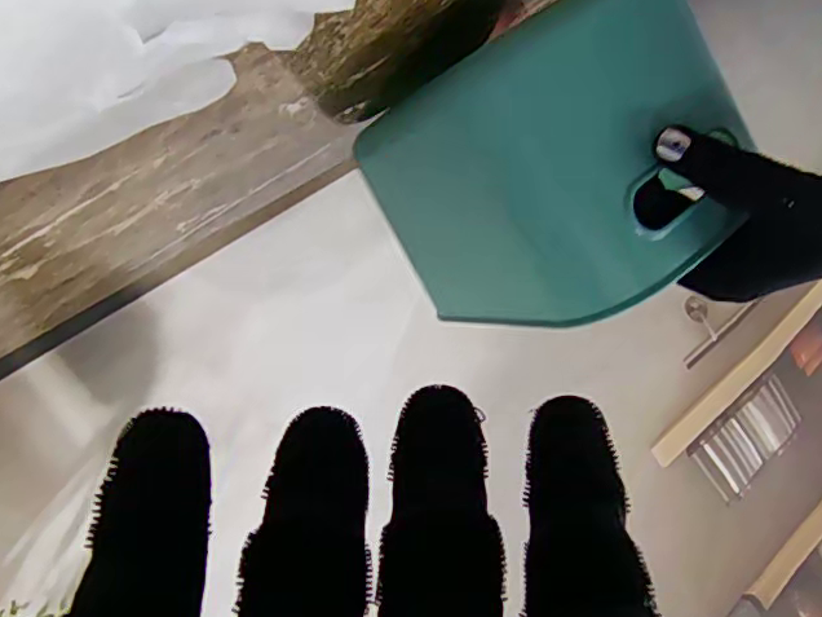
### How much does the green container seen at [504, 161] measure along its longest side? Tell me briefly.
Lengthwise, the green container seen at [504, 161] comes in at around 20.3cm.

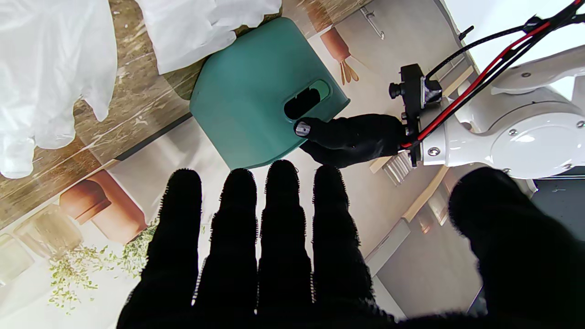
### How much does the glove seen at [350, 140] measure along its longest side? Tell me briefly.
Lengthwise, the glove seen at [350, 140] comes in at around 12.2cm.

